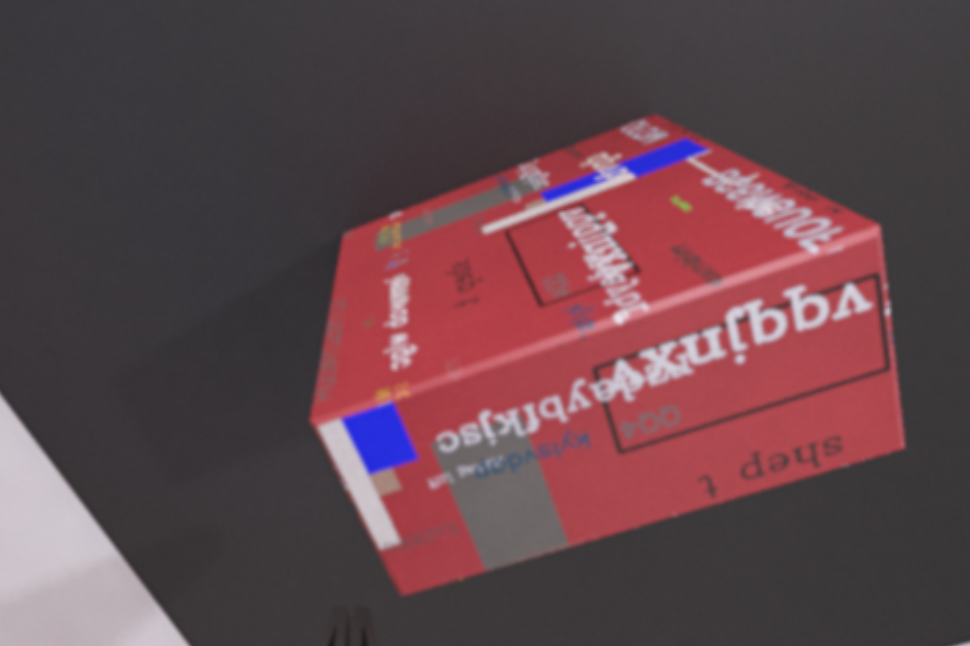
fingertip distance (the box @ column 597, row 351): 8.1 centimeters
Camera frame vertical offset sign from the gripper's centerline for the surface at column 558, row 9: Up
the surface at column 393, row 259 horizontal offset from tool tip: Right by 0.7 centimeters
